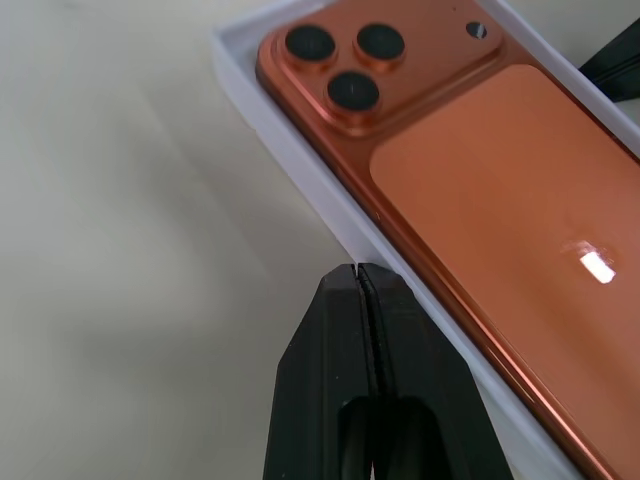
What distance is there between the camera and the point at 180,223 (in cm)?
11.4

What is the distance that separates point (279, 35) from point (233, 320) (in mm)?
75

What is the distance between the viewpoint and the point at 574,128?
10.3 cm

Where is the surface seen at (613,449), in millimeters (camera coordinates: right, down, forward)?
(58, 42, 78)

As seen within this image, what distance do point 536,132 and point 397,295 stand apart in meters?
0.060

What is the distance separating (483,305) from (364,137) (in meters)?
0.047

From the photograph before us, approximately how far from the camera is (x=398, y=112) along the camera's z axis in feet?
0.322

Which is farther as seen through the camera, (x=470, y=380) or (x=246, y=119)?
(x=246, y=119)

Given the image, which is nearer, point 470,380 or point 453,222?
point 470,380

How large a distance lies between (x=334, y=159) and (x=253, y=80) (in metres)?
0.033

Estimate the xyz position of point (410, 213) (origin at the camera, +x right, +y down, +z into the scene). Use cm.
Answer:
(2.0, -0.6, 8.9)

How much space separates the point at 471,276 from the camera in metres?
0.086

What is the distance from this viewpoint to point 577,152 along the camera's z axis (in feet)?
0.330

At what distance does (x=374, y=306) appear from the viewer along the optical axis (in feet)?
0.252

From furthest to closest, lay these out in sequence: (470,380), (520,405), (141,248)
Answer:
(141,248), (520,405), (470,380)

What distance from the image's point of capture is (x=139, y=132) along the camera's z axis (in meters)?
0.123

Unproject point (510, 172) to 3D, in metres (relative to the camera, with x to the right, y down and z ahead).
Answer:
(0.046, -0.017, 0.096)

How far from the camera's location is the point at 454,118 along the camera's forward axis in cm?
9.9

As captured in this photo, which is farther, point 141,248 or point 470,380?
point 141,248

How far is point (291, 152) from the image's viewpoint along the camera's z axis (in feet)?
0.342

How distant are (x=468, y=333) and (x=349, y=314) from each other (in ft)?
0.103

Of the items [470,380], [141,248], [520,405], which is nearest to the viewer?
[470,380]
